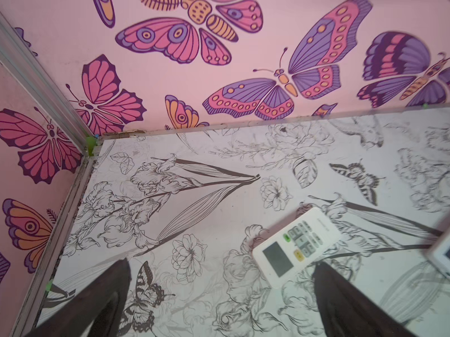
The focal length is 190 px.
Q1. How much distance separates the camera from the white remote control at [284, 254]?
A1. It's roughly 27.0 cm from the lens.

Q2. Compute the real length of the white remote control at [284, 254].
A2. I'd say 13.1 cm.

